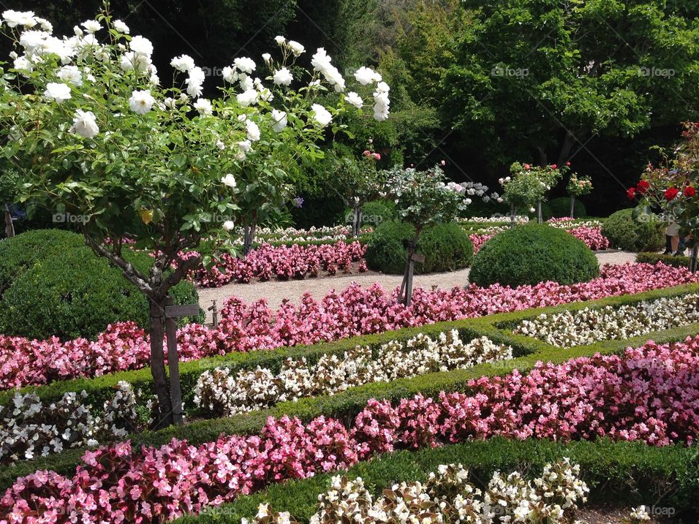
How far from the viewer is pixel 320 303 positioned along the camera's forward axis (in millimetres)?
6500

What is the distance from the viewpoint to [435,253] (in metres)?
10.3

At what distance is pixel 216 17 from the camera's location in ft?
52.8

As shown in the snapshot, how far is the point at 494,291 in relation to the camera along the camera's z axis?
285 inches

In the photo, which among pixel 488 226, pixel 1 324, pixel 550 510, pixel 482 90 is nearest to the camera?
pixel 550 510

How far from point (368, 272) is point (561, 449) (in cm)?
742

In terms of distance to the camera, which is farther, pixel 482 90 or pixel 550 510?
pixel 482 90

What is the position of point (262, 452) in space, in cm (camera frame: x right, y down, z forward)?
(-47, 103, 314)

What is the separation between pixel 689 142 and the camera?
6.79 meters

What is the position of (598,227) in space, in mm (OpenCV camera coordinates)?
(6745, -931, 15711)

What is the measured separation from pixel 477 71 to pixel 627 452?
21782 mm

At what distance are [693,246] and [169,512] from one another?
23.8 feet

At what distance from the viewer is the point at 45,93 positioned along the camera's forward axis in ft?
8.73

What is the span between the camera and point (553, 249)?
7926mm

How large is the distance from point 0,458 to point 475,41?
23598mm

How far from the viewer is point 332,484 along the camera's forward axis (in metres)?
2.72

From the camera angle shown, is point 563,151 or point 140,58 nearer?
point 140,58

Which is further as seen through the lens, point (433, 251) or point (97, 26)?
point (433, 251)

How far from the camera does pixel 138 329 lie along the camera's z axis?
5.20 metres

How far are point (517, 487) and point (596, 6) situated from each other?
2339cm

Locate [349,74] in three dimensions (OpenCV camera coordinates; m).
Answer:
(-0.01, -6.22, 19.28)

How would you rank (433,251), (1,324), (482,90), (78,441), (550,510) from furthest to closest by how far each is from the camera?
1. (482,90)
2. (433,251)
3. (1,324)
4. (78,441)
5. (550,510)

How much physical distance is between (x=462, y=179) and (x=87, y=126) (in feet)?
77.9
